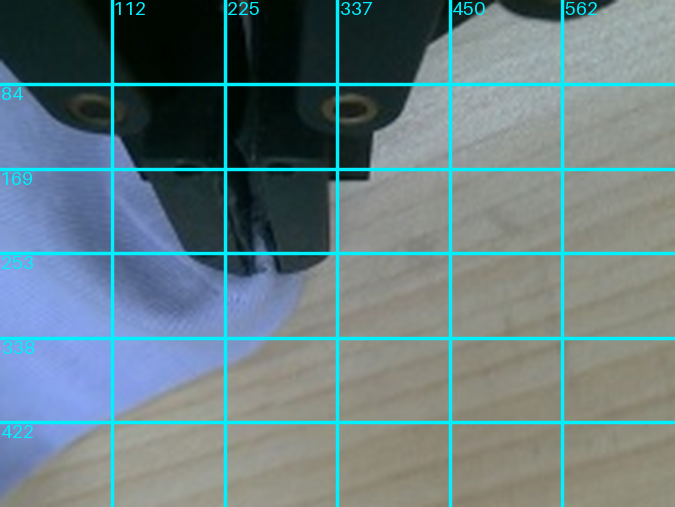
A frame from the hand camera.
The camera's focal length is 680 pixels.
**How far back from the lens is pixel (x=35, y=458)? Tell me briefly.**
Depth: 5.9 inches.

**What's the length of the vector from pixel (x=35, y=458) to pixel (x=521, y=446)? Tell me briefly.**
They're about 4.2 inches apart.

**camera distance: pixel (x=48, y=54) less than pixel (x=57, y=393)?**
yes

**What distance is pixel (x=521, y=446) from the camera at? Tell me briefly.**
Estimated at 5.8 inches.

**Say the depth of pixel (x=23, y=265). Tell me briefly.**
4.5 inches, roughly.

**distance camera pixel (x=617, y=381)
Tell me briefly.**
Somewhere near 5.5 inches.

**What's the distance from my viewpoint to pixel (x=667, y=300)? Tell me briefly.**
Around 5.2 inches.

